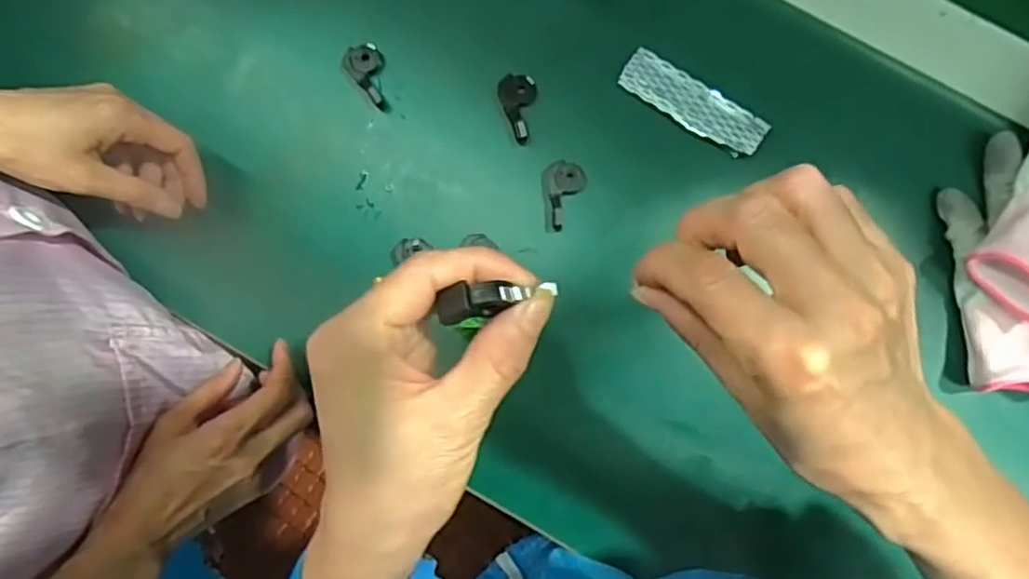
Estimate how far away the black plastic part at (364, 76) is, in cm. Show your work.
Edges: (346, 52), (389, 110)
Physical size: about 5.1 cm
Size in pixels = sqrt((389 - 346)^2 + (110 - 52)^2) = 72 px
Focal length: about 710 px
Depth = focal length * physical size / size in pixels = 710 * 5.1 / 72 = 50.3 cm
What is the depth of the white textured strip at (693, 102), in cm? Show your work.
Edges: (626, 61), (759, 147)
Physical size: about 10.6 cm
Size in pixels = sqrt((759 - 626)^2 + (147 - 61)^2) = 158 px
Depth = focal length * physical size / size in pixels = 710 * 10.6 / 158 = 47.6 cm
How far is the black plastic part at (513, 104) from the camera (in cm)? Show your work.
Edges: (529, 76), (516, 141)
Physical size: about 4.6 cm
Size in pixels = sqrt((529 - 516)^2 + (141 - 76)^2) = 66 px
Depth = focal length * physical size / size in pixels = 710 * 4.6 / 66 = 49.5 cm
